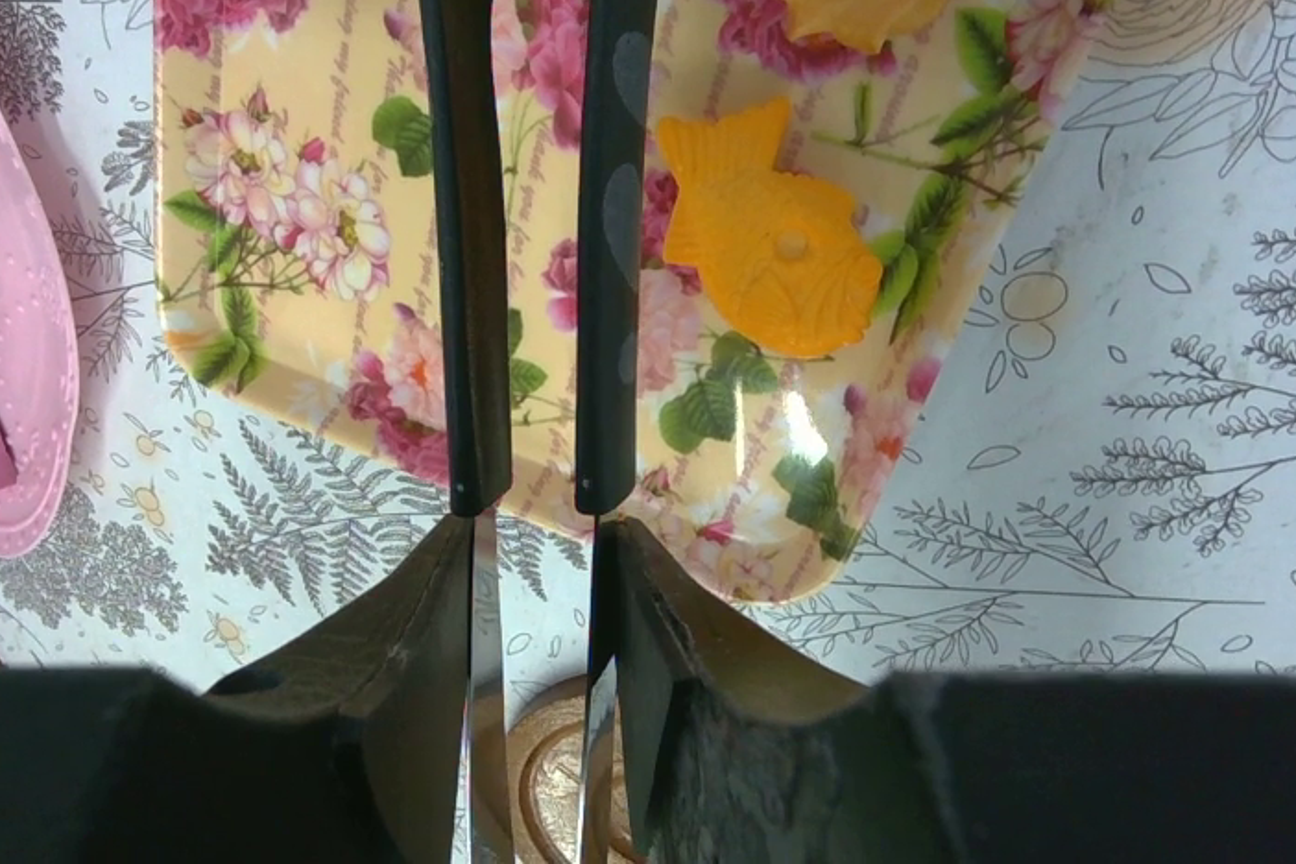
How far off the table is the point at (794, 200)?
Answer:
Its height is 1.7 cm.
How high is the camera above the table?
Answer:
The camera is at 19.9 cm.
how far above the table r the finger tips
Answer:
The drop is 7.7 cm.
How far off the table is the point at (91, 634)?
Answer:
Its height is 0.0 cm.
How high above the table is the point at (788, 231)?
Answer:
It's 1.9 cm up.
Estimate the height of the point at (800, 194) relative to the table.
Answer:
It's 1.6 cm up.
